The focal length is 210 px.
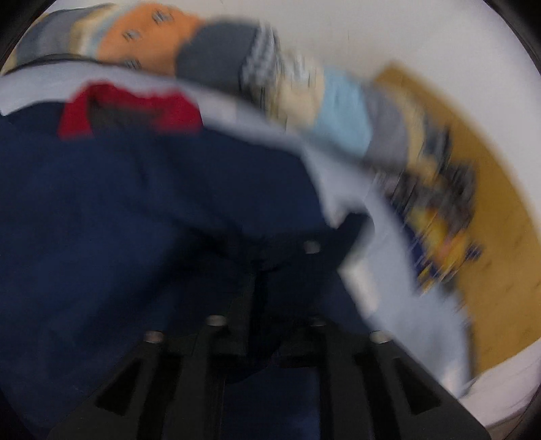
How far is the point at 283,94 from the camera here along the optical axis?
32.8cm

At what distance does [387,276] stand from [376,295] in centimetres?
5.2

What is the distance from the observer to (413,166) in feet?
1.356

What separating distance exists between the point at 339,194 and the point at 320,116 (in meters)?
0.189

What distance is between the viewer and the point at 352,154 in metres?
0.425

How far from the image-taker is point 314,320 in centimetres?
8.4

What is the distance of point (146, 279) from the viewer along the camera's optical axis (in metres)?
0.106

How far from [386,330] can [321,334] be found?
0.571 ft

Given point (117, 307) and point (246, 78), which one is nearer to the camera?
point (117, 307)

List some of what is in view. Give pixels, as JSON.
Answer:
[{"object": "navy jacket", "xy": [135, 220]}]

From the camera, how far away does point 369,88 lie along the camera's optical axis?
400 millimetres

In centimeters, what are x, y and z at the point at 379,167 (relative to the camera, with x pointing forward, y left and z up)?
(44.9, -27.3, 14.8)

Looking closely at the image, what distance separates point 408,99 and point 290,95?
0.364m

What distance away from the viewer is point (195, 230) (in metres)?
0.134

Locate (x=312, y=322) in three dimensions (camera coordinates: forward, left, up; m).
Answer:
(0.083, -0.019, -0.041)

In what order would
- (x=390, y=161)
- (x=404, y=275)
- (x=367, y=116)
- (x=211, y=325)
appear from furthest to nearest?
(x=390, y=161) → (x=367, y=116) → (x=404, y=275) → (x=211, y=325)

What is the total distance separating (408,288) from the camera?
261 mm

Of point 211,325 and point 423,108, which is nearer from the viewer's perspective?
point 211,325
